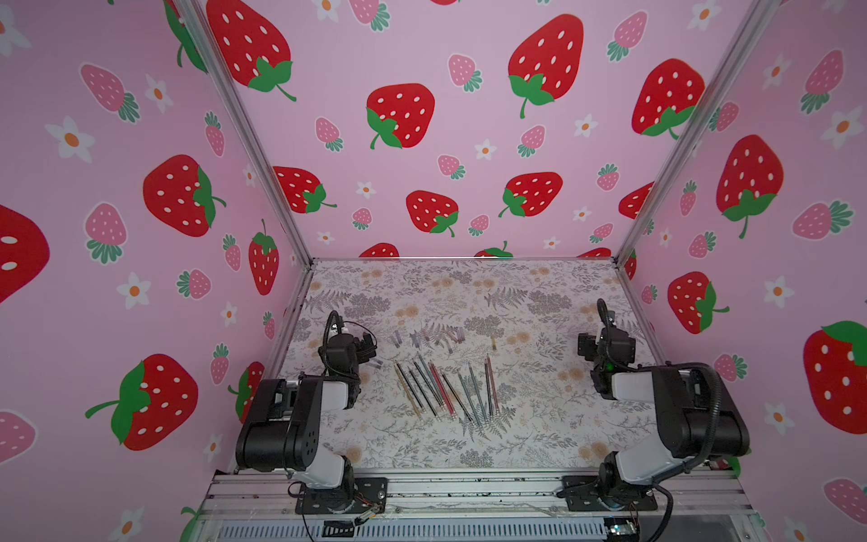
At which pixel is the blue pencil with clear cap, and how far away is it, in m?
(438, 393), 0.910 m
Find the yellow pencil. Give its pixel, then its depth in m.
(400, 375), 0.949 m
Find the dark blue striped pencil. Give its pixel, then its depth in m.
(409, 370), 0.958 m
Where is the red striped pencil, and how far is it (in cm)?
(450, 404), 89.0 cm
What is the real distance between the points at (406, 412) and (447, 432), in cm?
12.0
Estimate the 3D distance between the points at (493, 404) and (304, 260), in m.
0.862
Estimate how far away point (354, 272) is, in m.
1.206
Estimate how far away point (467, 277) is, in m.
1.187
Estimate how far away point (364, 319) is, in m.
1.074
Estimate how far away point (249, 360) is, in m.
0.942
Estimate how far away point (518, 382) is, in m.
0.935
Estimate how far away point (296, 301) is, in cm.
117.5
